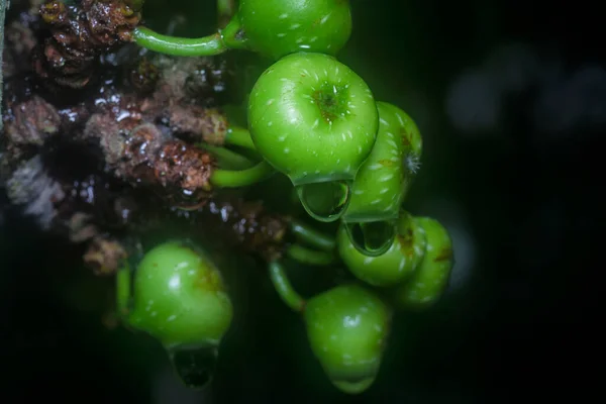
| the unripe green fig at (313, 127) width across | 0.013m. |
| the round green fruit at (385, 168) size along longest axis | 0.013m. |
| breadth of the fruit stem at (192, 43) | 0.002m. |
| the fruit stem at (192, 43) measured length | 0.012m. |
| viewer distance to the round green fruit at (385, 168) | 0.115m. |
| the droplet on fruit at (325, 199) depth estimate | 0.112m. |
